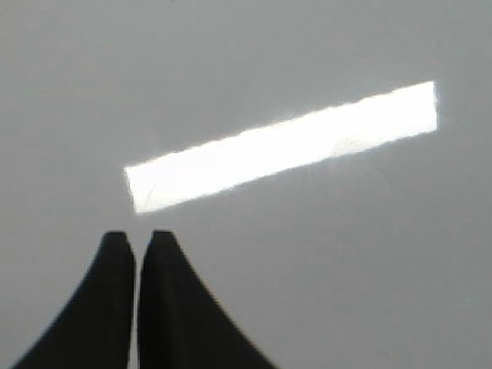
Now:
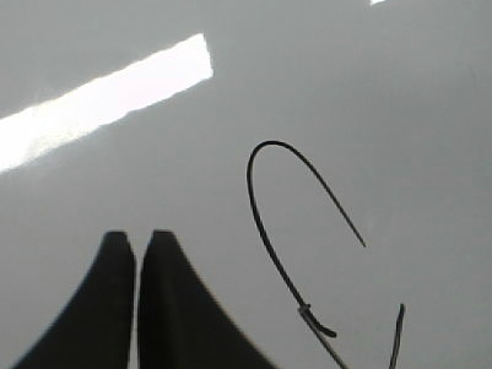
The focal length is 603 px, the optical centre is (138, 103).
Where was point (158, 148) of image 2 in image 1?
[468, 223]
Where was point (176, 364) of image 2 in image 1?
on the gripper
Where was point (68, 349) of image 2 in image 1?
on the gripper
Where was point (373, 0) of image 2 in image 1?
out of view
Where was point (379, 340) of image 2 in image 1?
out of view
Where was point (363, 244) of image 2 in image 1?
out of view
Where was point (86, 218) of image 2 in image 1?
[384, 285]
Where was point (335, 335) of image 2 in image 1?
out of view
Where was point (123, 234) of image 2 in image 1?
on the gripper
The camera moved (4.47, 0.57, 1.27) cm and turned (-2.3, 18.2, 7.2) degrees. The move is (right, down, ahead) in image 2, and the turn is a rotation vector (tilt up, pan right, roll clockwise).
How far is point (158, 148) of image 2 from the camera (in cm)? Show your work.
In image 1: (468, 223)
Lens distortion: small
Without the rotation = (468, 223) rotated by (2.3, -18.2, -7.2) degrees = (258, 160)
Disparity in x = 258 - 158 = 100 px
Pixels from centre = 258 - 138 = 120 px
Depth = (focal length * move right - pixels from centre * move ahead) / disparity = (603 * 4.47 - 120 * 1.27) / 100 = (2695.41 - 152.4) / 100 = 2543.01 / 100 = 25.4 cm
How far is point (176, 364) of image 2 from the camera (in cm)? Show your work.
In image 1: it moves with the camera, so can't triangulate
Depth ≈ 7.1 cm
